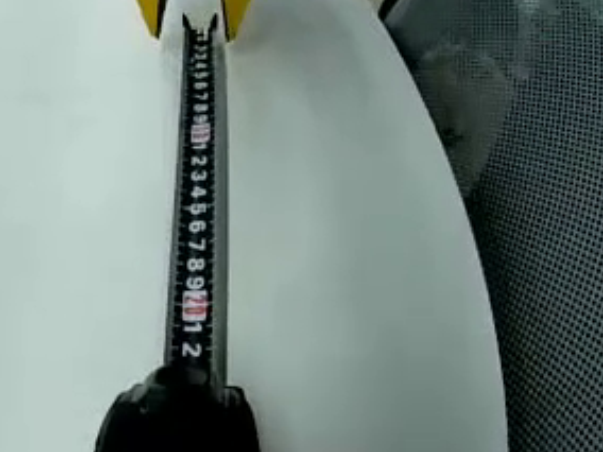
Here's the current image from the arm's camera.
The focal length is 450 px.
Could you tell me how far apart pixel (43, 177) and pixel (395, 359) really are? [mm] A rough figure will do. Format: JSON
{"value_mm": 212}
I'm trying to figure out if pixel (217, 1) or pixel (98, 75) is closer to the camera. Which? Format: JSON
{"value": "pixel (98, 75)"}
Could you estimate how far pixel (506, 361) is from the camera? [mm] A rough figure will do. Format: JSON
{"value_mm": 245}
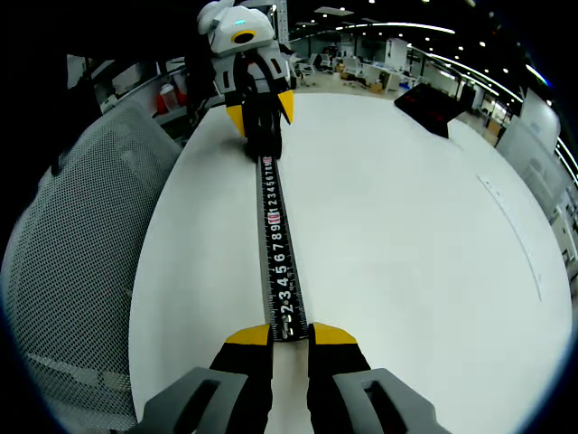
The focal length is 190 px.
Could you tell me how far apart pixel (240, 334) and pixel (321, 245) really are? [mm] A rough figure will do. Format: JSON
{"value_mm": 105}
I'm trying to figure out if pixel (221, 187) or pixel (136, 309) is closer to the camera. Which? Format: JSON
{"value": "pixel (136, 309)"}
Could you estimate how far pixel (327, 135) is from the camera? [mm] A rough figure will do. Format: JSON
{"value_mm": 285}
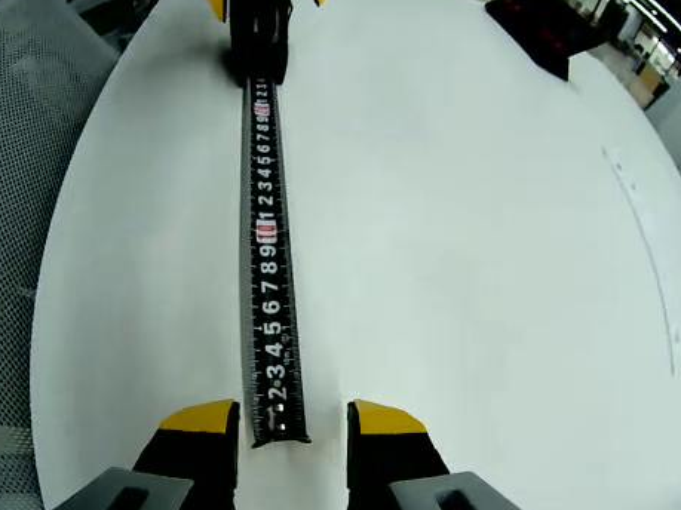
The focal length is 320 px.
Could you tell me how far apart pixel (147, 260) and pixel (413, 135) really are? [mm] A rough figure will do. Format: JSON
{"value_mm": 199}
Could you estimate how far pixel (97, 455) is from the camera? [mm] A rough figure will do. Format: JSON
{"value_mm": 104}
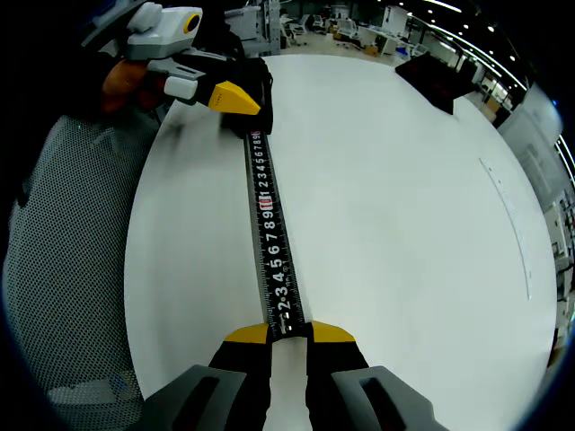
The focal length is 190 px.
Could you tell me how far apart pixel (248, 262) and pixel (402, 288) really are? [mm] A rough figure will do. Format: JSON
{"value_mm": 128}
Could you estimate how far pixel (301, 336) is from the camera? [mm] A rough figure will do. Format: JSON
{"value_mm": 104}
